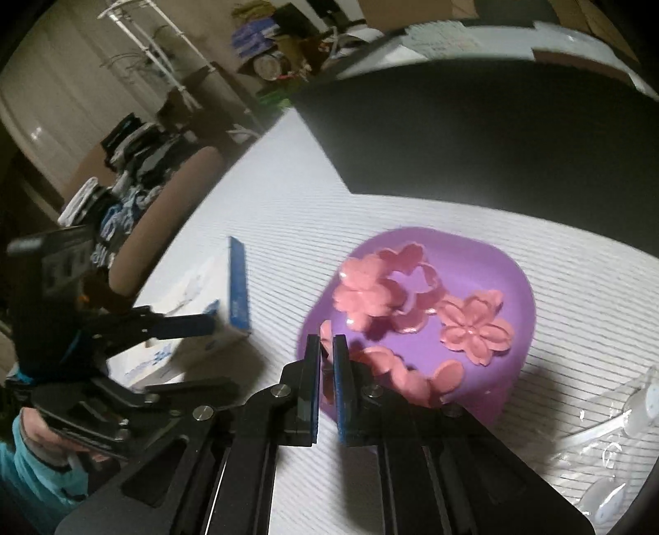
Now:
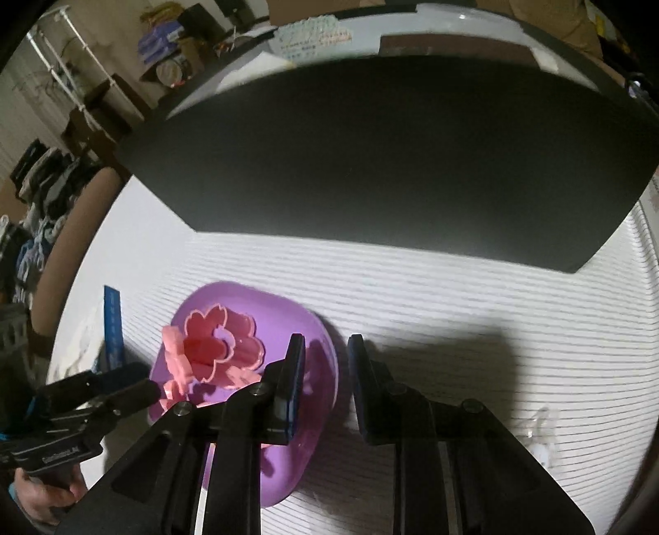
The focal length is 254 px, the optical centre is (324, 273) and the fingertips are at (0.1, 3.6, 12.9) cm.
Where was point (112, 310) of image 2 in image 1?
[237, 260]
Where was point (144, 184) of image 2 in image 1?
[313, 134]
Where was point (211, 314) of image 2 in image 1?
[405, 251]
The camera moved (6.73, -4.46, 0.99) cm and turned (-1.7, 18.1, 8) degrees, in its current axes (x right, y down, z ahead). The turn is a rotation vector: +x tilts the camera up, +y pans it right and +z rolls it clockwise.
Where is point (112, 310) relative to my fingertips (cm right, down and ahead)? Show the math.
In image 1: (237, 260)
Lens distortion: too large to triangulate
Estimated depth: about 20.8 cm
Right of the camera: about -23.7 cm
Down from the camera: about 4.2 cm
Offset = (right, down, depth) - fingertips = (-23.7, 4.2, 20.8) - (0.1, 3.6, 12.9) = (-23.8, 0.6, 7.9) cm
Between the fingers? no
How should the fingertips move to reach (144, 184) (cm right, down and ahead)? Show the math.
In image 1: (313, 134)
Lens distortion: too large to triangulate
Estimated depth: about 16.3 cm
Right of the camera: about -14.9 cm
Down from the camera: about -7.4 cm
Offset = (right, down, depth) - fingertips = (-14.9, -7.4, 16.3) - (0.1, 3.6, 12.9) = (-15.0, -11.0, 3.4) cm
Between the fingers? no
